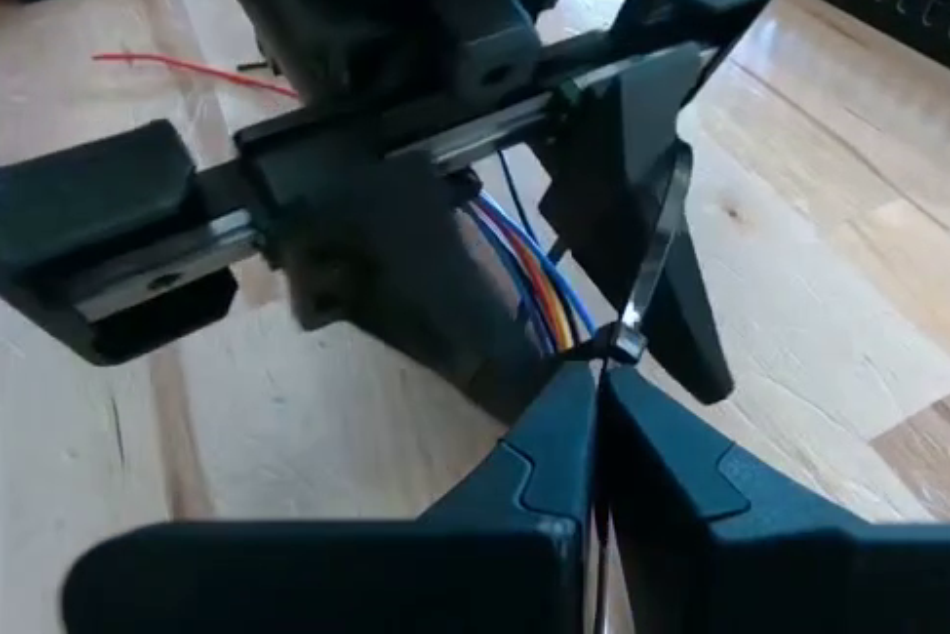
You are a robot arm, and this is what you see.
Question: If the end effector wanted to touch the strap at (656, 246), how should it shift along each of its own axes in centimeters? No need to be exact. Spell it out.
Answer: one centimetre right, two centimetres up and three centimetres forward

